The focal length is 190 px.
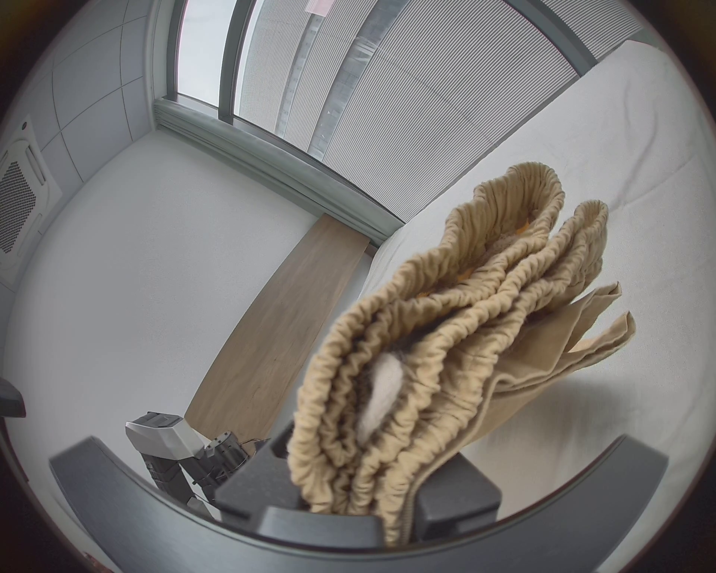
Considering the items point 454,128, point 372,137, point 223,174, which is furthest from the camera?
point 223,174

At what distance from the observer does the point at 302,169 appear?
105.4cm

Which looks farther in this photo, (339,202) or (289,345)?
(339,202)

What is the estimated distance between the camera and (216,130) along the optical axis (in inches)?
36.40

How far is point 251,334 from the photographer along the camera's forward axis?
0.885 meters

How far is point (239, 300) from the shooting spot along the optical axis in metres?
0.950

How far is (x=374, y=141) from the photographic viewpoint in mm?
918

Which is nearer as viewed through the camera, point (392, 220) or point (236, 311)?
point (236, 311)

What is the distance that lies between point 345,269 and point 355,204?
0.414 m

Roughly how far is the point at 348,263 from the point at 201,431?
1236 mm

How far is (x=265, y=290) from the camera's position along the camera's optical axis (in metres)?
0.991

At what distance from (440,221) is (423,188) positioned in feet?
1.399

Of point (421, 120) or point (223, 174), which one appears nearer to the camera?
point (421, 120)

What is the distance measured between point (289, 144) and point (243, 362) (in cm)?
137.7

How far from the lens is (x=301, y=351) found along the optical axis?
3.071 ft

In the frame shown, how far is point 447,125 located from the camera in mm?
696

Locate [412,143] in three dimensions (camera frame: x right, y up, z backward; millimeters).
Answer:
(286, 750, -843)

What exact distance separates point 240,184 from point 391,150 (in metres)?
1.064

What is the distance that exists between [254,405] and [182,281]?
755 millimetres

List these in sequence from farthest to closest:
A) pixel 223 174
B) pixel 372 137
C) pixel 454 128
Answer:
pixel 223 174
pixel 372 137
pixel 454 128

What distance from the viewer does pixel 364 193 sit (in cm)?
121.5

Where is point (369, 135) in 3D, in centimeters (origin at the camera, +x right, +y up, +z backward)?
(6.5, 84.3, -90.1)

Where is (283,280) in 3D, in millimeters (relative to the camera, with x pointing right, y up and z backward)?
(-414, 40, -1047)
